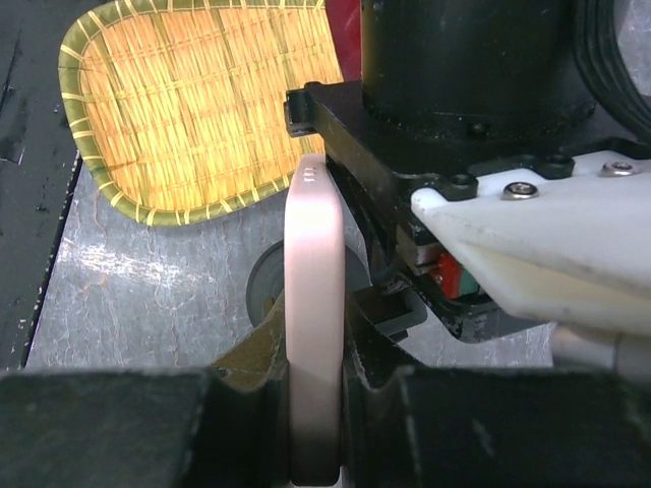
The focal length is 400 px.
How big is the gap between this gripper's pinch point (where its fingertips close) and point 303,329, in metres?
0.07

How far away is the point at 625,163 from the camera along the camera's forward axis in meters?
0.08

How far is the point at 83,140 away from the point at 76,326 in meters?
0.15

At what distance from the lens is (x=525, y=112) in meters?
0.08

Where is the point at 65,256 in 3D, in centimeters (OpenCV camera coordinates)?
(-21.3, 1.0, 32.5)

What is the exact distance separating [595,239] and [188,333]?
0.34m

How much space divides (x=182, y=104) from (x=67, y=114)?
82 mm

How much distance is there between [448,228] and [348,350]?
0.122 feet

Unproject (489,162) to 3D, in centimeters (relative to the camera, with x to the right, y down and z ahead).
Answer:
(3.3, -1.6, 7.9)

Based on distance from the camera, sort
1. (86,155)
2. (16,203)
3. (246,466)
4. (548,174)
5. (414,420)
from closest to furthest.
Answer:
(414,420), (246,466), (548,174), (86,155), (16,203)

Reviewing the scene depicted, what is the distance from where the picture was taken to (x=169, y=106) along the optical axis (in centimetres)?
32.1

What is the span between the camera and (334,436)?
0.09 meters

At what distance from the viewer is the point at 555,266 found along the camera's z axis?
0.06 meters

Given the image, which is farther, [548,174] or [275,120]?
[275,120]

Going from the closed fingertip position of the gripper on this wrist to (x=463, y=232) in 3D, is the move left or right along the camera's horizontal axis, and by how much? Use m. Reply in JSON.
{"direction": "right", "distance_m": 0.026}

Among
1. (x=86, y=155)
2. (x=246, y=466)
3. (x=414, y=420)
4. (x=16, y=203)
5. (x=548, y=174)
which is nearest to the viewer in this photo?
(x=414, y=420)

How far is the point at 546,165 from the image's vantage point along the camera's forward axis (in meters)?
0.08

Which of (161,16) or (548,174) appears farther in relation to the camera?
(161,16)

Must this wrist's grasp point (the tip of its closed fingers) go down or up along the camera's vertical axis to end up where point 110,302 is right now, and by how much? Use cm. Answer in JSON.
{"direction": "down", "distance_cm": 2.8}

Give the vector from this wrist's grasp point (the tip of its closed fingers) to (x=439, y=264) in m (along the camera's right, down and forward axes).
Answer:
(0.026, -0.016, -0.065)

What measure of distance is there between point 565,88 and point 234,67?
28.9 cm

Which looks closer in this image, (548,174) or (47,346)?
(548,174)

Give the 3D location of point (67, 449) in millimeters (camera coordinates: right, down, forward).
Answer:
(-20, 16, 31)

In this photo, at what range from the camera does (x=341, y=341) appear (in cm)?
8.3

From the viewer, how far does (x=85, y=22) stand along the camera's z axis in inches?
11.03

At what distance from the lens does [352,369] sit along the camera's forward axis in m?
0.08

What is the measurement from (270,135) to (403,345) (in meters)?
0.23
